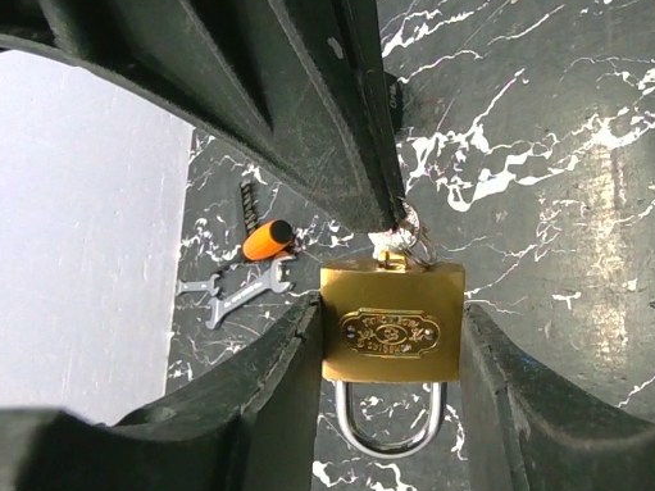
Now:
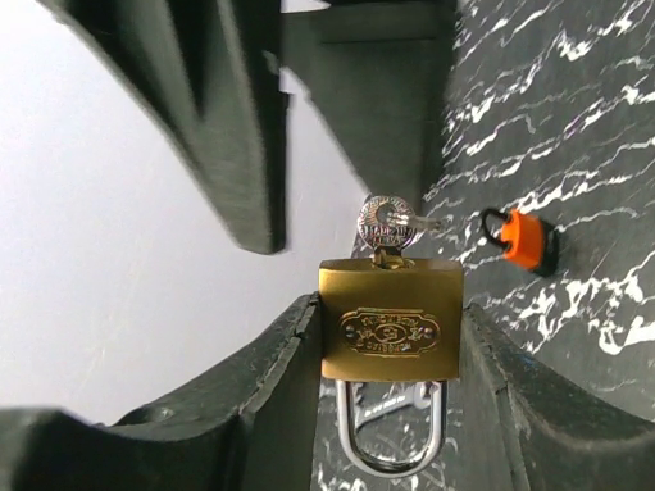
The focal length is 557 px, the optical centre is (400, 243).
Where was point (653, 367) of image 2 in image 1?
[500, 222]
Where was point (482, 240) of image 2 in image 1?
hidden
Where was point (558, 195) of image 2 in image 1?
[399, 42]
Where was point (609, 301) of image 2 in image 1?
[456, 155]
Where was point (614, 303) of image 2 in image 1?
[461, 156]
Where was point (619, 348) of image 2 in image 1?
[468, 204]
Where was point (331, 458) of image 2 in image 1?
[198, 354]
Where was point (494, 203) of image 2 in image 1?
hidden
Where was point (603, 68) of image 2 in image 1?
out of view
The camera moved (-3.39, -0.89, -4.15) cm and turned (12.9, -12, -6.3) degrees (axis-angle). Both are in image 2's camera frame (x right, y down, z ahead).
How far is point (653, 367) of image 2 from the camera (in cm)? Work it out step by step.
Same point in image 1: (500, 222)
Lens distortion: small
Without the rotation = (500, 222) rotated by (-12.9, 12, 6.3) degrees = (625, 371)
Parallax in x = 625 − 653 = -28 px
Pixels from centre = 625 − 400 = 225 px
Depth = (focal length × move right − pixels from centre × move ahead) ÷ parallax = (557 × (-3.39) − 225 × (-4.15)) ÷ (-28) = (-1888.23 − (-933.75)) ÷ (-28) = -954.48 ÷ (-28) = 34.1 cm
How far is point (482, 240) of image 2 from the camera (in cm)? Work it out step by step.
Same point in image 1: hidden, so can't triangulate
Depth by eye ≈ 54.2 cm
